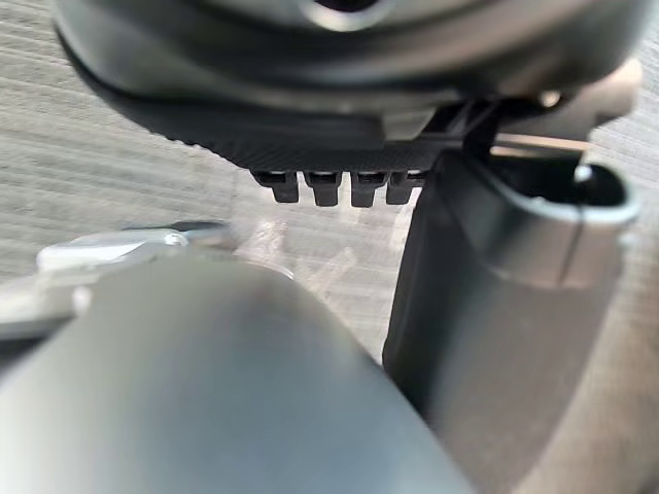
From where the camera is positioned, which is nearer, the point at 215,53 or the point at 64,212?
the point at 215,53

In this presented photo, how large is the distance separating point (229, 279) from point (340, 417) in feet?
0.162

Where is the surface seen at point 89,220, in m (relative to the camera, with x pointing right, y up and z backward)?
(-0.405, 0.065, -0.491)

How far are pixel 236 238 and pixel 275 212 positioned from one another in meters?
0.086

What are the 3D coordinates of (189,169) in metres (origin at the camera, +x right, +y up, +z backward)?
(-0.260, 0.156, -0.523)

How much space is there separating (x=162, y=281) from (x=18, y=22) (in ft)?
2.141

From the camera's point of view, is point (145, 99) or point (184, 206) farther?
point (184, 206)

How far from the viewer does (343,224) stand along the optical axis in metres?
0.621

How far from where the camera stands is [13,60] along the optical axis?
0.434m

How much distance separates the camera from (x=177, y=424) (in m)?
0.063

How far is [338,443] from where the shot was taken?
0.064 metres

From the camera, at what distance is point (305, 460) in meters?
0.061

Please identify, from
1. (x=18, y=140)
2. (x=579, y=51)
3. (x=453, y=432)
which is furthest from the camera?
(x=18, y=140)

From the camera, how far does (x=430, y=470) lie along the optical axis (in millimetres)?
65

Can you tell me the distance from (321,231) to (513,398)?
22.08 inches

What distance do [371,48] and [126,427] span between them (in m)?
0.079

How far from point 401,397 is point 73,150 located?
0.620 m

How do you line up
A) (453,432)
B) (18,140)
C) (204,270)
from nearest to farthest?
(453,432) → (204,270) → (18,140)

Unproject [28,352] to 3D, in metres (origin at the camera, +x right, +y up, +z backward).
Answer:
(-0.070, -0.020, -0.067)

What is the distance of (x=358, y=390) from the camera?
0.075m

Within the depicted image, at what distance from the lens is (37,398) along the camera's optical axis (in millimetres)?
62

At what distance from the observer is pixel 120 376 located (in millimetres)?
69
